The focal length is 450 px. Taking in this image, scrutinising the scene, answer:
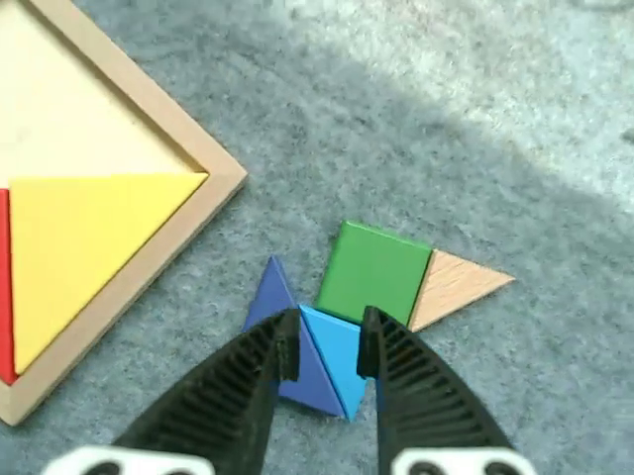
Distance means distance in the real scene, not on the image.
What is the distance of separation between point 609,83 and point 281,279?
15.5 centimetres

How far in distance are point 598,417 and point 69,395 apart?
0.678 ft

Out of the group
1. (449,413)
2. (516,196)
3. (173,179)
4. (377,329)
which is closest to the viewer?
(449,413)

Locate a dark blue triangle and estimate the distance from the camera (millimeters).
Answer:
(273, 297), 164 millimeters

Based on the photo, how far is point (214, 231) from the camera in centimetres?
17.1

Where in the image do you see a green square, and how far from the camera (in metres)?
[374,270], 0.167 metres

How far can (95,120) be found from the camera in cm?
16.5

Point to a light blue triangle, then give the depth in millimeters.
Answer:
(332, 345), 165 millimeters

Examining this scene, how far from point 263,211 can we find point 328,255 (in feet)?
0.101

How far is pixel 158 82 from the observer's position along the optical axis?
0.169 meters

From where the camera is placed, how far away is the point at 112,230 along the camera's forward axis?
0.158 meters

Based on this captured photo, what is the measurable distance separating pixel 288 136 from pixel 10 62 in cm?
10.4

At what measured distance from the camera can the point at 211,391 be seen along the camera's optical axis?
0.091 meters

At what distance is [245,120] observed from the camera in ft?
0.565

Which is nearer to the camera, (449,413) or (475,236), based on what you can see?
(449,413)

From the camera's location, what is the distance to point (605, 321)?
0.599 feet

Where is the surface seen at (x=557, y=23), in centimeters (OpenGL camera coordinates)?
(9.3, 8.7, -18.2)

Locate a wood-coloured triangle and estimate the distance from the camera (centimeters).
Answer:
(451, 283), 16.9 centimeters

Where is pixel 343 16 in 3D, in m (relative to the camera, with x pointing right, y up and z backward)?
(0.005, 0.087, -0.175)

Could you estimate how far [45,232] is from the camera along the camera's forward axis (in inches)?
6.13

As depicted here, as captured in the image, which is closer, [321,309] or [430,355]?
[430,355]
